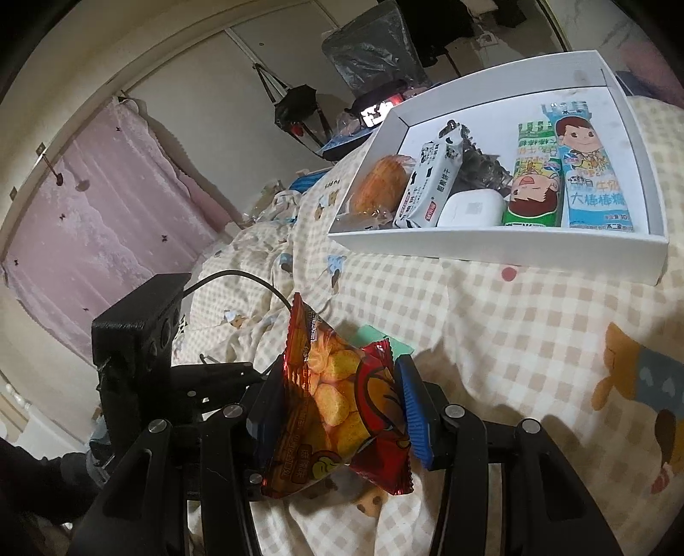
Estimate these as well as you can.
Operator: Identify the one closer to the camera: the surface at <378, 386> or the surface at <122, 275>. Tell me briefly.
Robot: the surface at <378, 386>
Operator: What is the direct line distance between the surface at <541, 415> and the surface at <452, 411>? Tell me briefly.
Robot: approx 0.045 m
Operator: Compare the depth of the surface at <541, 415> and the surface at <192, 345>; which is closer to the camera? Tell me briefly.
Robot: That would be the surface at <541, 415>.
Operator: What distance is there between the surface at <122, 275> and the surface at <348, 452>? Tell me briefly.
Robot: The distance is about 1.586 m.
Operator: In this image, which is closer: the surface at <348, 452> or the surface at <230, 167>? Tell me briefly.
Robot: The surface at <348, 452> sits closer.
